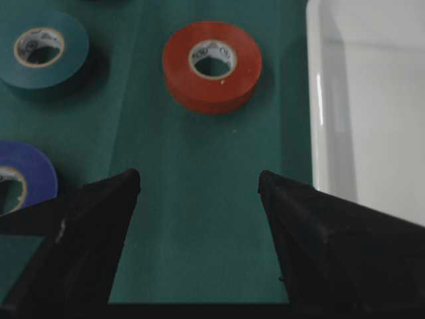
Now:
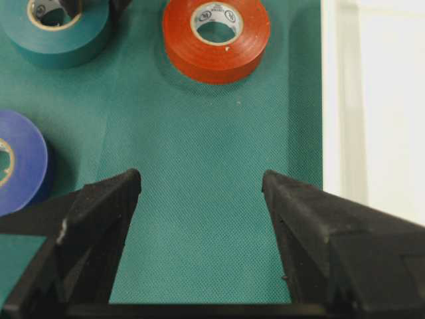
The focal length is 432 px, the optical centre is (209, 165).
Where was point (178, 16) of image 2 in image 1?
[176, 53]
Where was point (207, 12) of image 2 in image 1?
[204, 50]
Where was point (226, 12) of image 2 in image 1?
[221, 49]
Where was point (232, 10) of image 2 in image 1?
[226, 47]
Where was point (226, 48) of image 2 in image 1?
[222, 82]
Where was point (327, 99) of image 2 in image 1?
[315, 126]
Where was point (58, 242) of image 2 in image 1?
on the gripper
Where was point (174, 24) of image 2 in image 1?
[174, 60]
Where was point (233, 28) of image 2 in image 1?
[228, 63]
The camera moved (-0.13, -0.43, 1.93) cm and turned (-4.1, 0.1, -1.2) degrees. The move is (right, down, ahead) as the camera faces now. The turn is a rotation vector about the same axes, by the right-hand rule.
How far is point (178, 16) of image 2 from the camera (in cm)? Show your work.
In image 1: (176, 53)
Lens distortion: small
With the camera's turn undone = (176, 53) rotated by (4.1, -0.1, 1.2) degrees = (177, 19)
Shift in y = 19 − 16 = 3 px, too small to triangulate
Depth ≈ 29.7 cm
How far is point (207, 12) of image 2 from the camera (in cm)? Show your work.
In image 1: (204, 50)
Lens distortion: small
With the camera's turn undone = (204, 50) rotated by (4.1, -0.1, 1.2) degrees = (206, 16)
Shift in y = 16 − 12 = 4 px, too small to triangulate
Depth ≈ 30.7 cm
